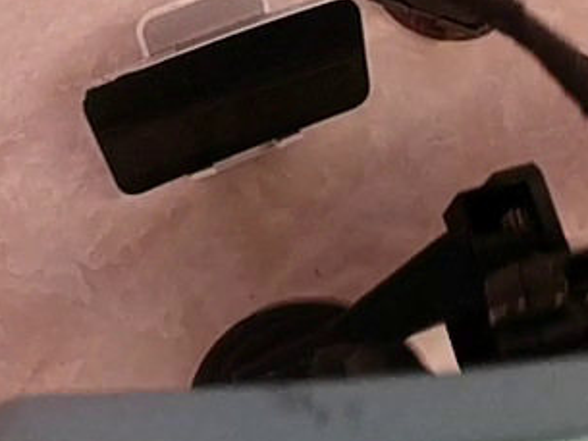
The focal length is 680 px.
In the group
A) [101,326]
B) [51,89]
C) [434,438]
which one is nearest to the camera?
[434,438]

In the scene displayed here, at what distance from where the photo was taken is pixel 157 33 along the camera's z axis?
0.312 metres

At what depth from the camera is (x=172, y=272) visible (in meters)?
0.365

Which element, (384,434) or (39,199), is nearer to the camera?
(384,434)

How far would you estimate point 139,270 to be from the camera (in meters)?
0.366

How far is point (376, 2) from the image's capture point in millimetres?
390

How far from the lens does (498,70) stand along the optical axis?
1.333 feet

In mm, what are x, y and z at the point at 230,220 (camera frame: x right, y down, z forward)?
(-35, 0, 374)

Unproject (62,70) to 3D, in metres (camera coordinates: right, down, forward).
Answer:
(-0.148, -0.094, 0.411)

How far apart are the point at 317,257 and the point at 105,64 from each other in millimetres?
182

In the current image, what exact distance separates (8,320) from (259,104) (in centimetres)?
18.2

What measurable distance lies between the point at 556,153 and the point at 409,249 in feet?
0.365

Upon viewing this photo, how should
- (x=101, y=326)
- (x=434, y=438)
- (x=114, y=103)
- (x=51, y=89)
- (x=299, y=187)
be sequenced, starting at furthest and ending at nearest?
1. (x=51, y=89)
2. (x=299, y=187)
3. (x=101, y=326)
4. (x=114, y=103)
5. (x=434, y=438)

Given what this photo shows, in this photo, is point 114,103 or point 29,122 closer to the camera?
point 114,103

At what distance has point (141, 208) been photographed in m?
0.378

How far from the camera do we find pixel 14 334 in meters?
0.355

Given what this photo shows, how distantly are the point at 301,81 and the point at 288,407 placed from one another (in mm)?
312

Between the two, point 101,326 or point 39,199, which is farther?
point 39,199

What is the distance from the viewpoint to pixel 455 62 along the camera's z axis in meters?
0.408

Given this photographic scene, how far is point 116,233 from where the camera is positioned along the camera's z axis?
373 mm

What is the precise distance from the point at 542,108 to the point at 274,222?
0.586ft

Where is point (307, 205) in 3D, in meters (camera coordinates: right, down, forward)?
(0.007, -0.008, 0.377)

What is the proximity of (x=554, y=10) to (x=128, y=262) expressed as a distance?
0.317m
